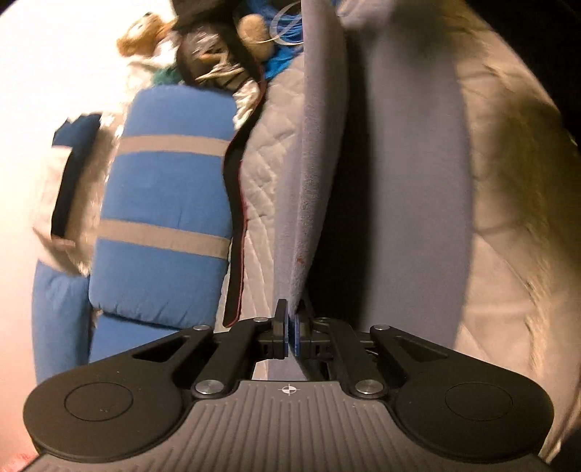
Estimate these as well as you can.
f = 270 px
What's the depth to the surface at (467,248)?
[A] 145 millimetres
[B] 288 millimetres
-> A
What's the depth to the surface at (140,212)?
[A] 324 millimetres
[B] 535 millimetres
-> B
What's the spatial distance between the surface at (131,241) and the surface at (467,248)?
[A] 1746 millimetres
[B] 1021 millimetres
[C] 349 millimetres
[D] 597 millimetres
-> D
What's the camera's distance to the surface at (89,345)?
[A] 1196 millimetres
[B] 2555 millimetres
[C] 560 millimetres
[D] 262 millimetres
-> C
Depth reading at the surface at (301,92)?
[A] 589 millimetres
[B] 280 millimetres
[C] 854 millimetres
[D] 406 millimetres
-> D
